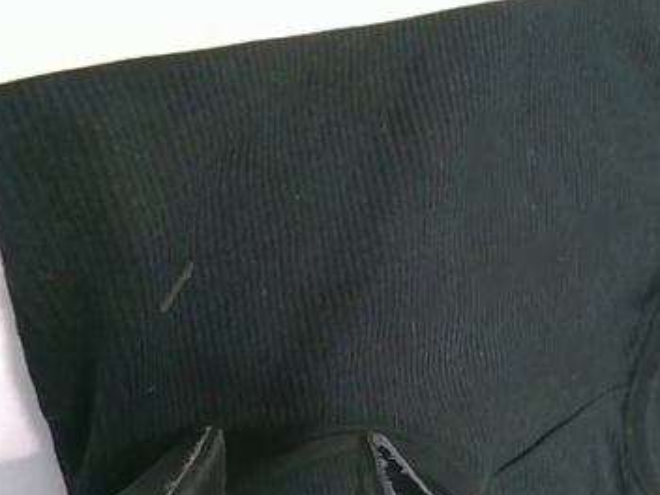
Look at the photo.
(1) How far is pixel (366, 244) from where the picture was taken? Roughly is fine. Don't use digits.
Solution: One hundred fifty-eight millimetres
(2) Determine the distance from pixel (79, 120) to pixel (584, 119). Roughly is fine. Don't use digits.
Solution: One hundred twenty-eight millimetres
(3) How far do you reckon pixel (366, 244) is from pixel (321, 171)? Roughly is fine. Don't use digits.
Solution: Nineteen millimetres
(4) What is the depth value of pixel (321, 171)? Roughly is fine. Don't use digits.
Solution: One hundred fifty millimetres
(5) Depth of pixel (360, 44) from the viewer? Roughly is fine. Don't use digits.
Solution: One hundred fifty millimetres
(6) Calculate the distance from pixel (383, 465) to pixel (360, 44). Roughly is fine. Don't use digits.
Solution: Eighty-three millimetres
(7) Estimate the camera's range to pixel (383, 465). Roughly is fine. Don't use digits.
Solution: One hundred sixteen millimetres
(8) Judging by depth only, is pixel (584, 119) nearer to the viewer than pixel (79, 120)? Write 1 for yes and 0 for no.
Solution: 0
